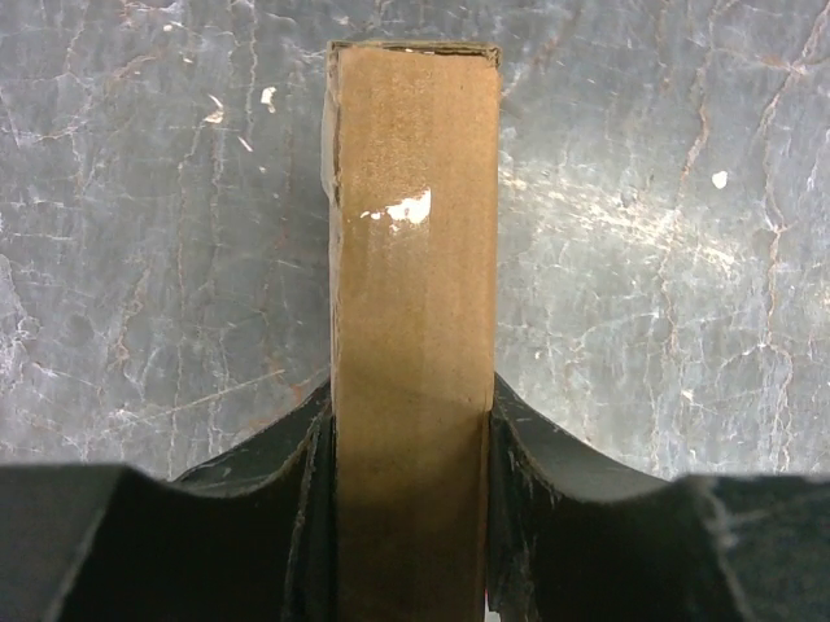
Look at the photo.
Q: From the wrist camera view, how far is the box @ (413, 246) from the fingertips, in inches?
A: 2.4in
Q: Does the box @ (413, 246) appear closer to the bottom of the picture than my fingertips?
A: no
